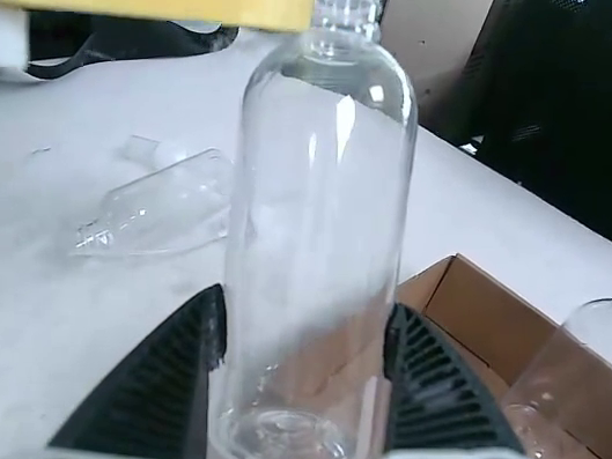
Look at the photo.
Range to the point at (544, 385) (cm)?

It's roughly 26.0 cm from the lens.

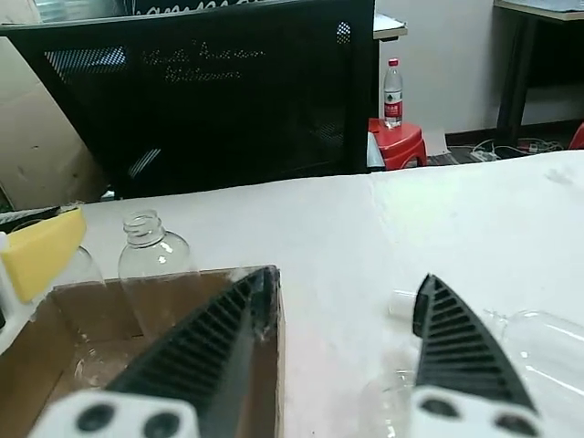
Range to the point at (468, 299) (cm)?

It's roughly 30.2 cm from the lens.

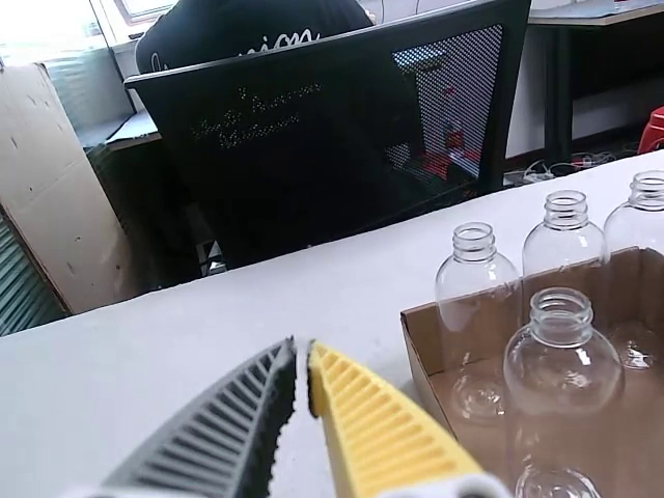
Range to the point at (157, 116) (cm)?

It's roughly 59.8 cm from the lens.

